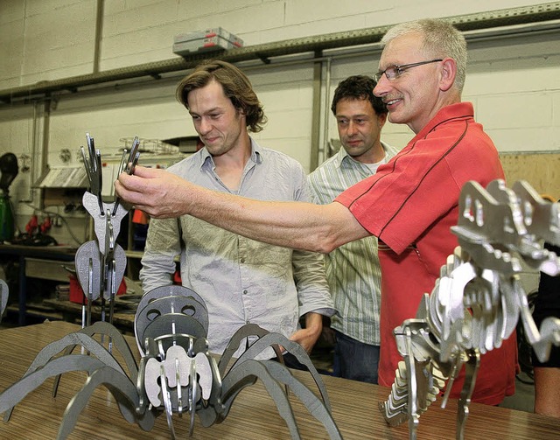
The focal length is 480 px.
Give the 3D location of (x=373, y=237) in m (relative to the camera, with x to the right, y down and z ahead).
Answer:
(0.34, 0.06, 1.78)

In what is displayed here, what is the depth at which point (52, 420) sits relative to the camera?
0.88m

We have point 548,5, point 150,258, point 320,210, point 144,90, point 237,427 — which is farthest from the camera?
point 144,90

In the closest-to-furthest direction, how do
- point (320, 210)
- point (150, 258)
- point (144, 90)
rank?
point (320, 210) → point (150, 258) → point (144, 90)

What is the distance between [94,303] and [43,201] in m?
2.17

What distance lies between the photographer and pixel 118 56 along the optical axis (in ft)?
14.4

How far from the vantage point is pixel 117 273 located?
1080 mm

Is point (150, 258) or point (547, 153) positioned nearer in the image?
point (150, 258)

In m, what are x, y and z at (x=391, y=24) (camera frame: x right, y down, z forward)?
(0.69, -1.21, 3.01)

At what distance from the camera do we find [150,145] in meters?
4.13

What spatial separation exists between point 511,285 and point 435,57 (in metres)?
0.71

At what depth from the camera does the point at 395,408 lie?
2.73 feet

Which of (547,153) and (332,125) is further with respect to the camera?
(332,125)

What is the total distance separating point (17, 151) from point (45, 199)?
1.09 metres

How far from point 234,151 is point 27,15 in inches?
189

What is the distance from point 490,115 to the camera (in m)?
2.77

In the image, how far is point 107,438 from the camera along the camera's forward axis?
81 cm

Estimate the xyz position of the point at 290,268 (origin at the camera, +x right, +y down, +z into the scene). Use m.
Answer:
(0.03, 0.15, 1.53)

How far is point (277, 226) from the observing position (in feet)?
3.34

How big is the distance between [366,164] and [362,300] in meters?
0.55

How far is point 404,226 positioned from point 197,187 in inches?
17.2

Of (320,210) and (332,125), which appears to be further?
(332,125)

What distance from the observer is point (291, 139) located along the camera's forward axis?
11.4 feet
